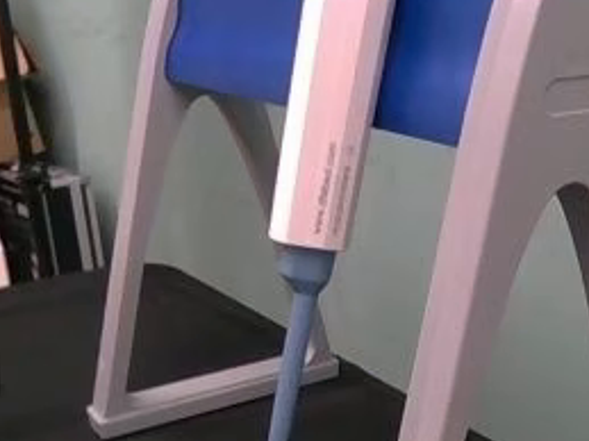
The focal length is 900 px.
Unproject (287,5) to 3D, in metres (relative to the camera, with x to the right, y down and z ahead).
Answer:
(-0.002, -0.091, 0.403)

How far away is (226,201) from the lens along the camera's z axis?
53.08 inches

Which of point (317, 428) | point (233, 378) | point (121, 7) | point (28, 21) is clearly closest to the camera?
point (317, 428)

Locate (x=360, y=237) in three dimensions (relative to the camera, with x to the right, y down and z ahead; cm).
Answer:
(7.9, 2.1, 106.3)

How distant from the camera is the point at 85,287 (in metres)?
0.805

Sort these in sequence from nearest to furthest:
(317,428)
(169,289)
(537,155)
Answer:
(537,155) → (317,428) → (169,289)

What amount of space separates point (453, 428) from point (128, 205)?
286mm

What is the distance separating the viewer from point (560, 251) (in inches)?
31.43

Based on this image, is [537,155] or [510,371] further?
[510,371]

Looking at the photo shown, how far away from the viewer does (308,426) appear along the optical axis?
0.540m

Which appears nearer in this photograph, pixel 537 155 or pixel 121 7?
pixel 537 155

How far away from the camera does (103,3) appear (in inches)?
62.06

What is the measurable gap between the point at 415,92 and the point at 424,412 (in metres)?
0.112

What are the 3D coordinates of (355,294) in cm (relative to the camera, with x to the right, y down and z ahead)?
(7.6, 9.1, 109.6)

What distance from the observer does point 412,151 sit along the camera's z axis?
37.53 inches

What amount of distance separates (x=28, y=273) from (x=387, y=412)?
135.3cm

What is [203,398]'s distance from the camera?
21.97 inches

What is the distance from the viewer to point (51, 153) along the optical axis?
6.468 ft

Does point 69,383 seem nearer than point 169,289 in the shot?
Yes

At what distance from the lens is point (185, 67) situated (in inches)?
19.15

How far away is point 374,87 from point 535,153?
0.073m

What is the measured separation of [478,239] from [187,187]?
119.3 centimetres

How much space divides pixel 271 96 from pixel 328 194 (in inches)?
3.85
